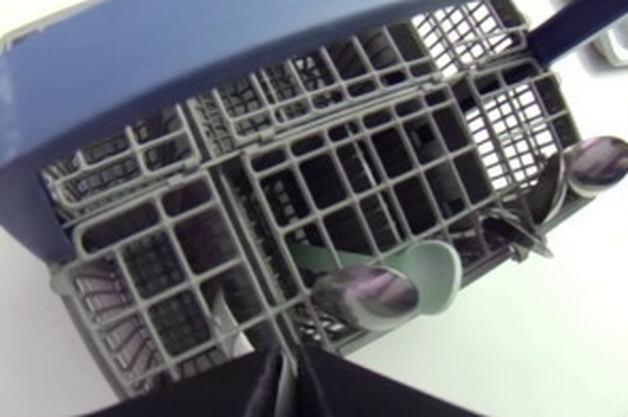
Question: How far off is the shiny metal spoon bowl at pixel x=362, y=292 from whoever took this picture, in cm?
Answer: 13.4 cm

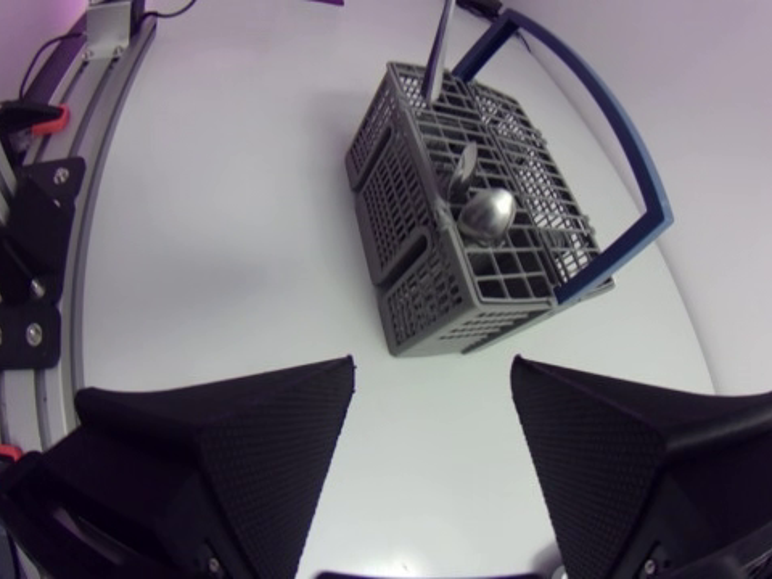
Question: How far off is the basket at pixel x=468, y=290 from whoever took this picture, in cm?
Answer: 18.9 cm

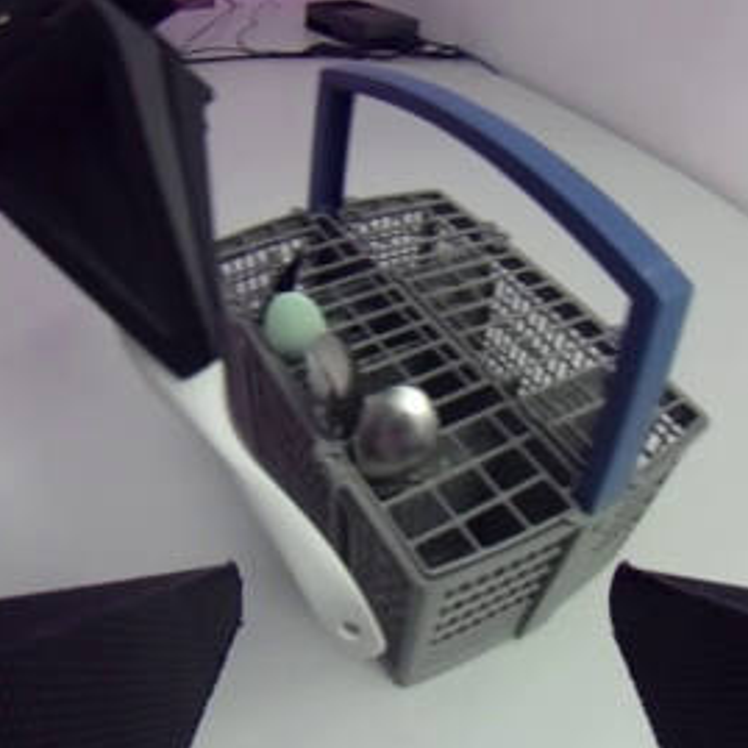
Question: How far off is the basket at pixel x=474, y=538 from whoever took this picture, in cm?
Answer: 21.8 cm

